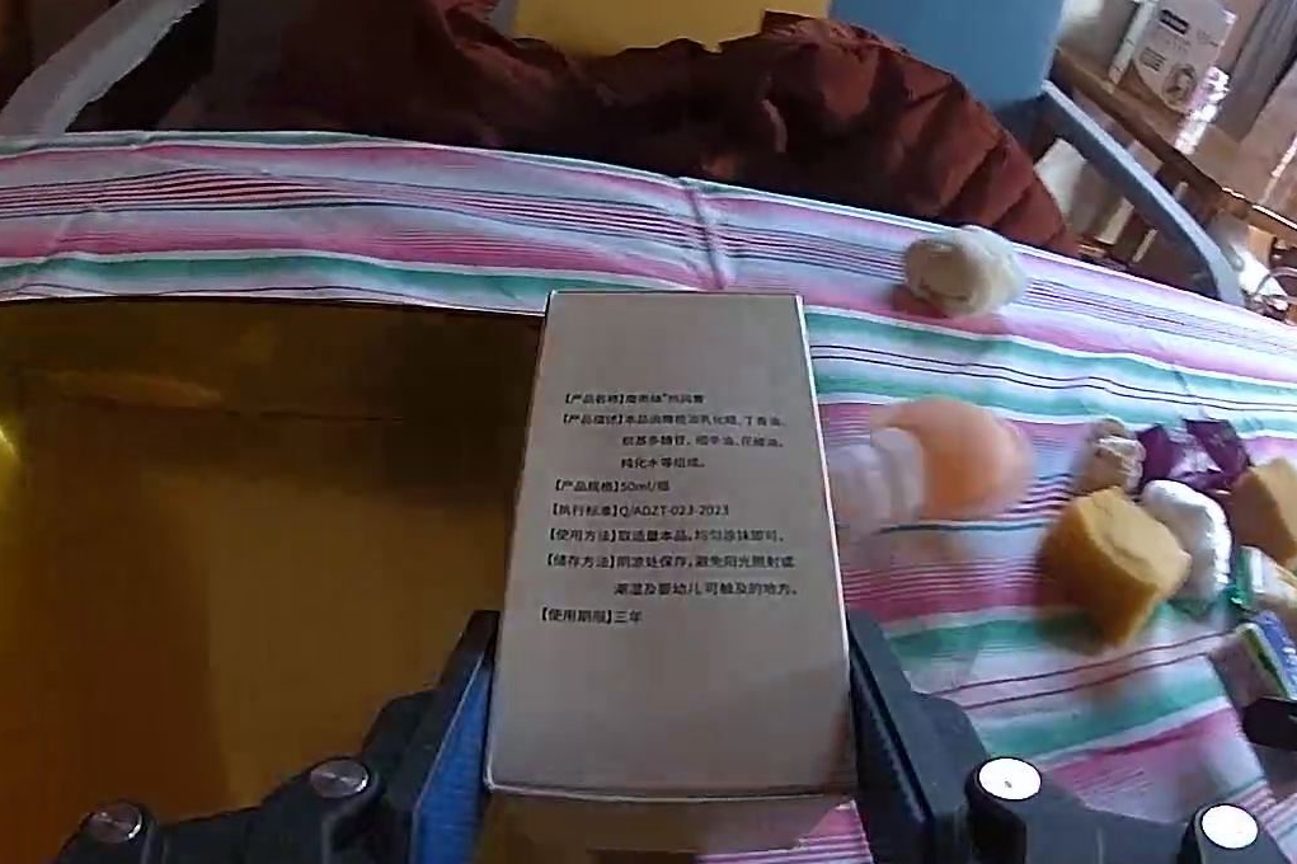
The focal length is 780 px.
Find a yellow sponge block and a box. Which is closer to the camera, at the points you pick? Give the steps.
Yellow sponge block: at (1107, 550), depth ≈ 27.8 cm
Box: at (670, 705), depth ≈ 9.9 cm
Comparison: 9.9 < 27.8
Closer to the camera: box
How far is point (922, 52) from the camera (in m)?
0.930
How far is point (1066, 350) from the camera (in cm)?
45.1
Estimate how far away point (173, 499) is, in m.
0.234
